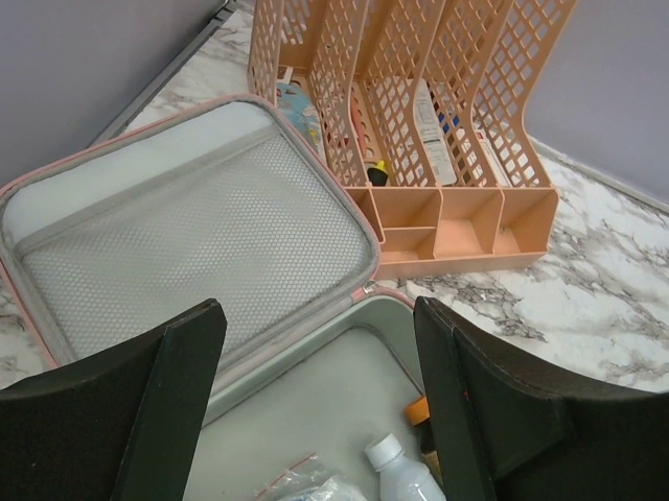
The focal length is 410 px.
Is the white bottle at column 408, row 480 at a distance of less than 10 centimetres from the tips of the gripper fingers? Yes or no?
No.
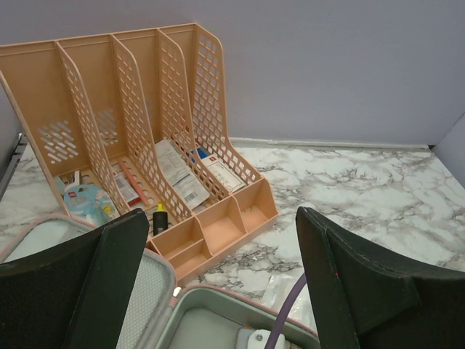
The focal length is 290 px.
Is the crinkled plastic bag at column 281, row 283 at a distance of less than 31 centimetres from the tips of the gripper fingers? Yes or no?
No.
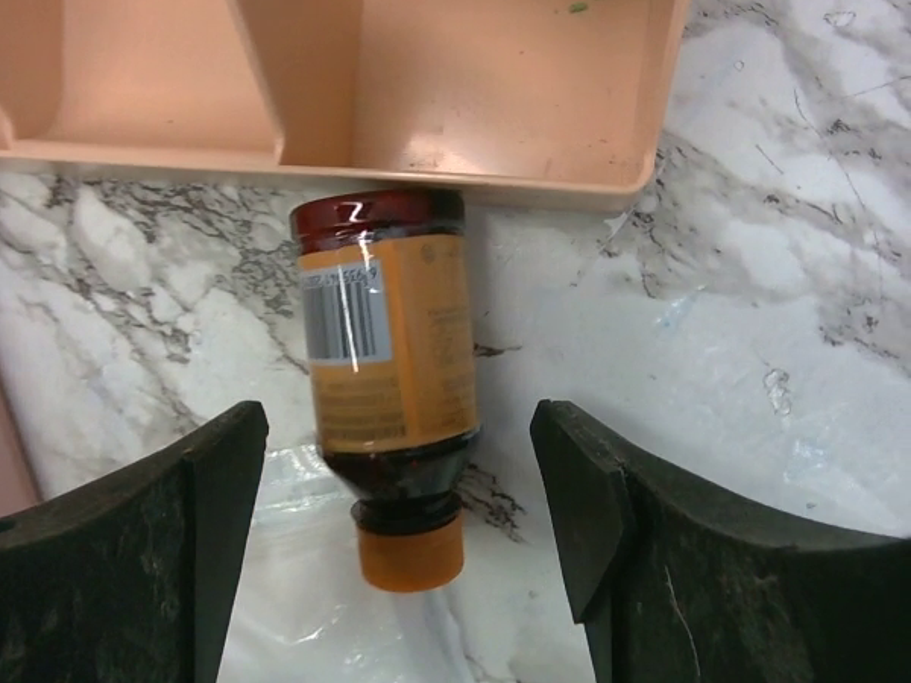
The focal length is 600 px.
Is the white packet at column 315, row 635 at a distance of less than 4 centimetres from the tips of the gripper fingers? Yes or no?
No.
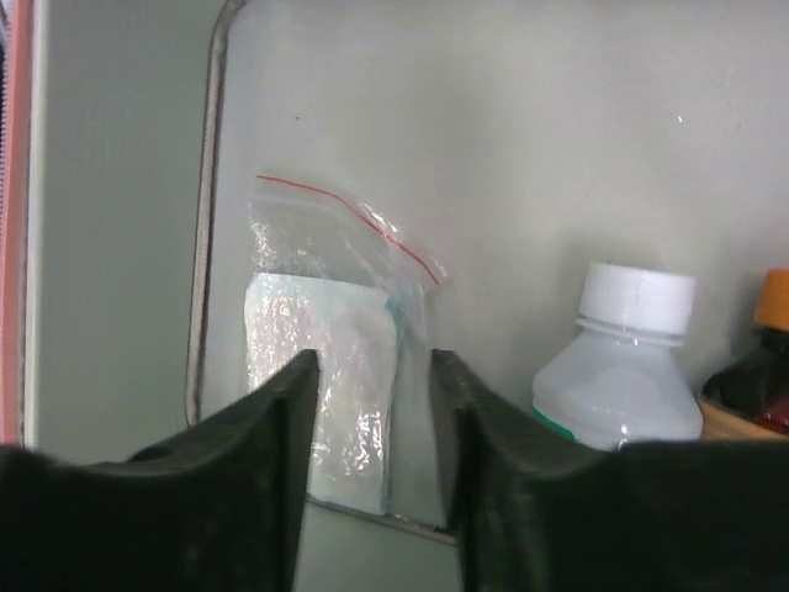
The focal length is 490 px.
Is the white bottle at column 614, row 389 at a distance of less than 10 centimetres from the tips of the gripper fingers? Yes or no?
Yes.
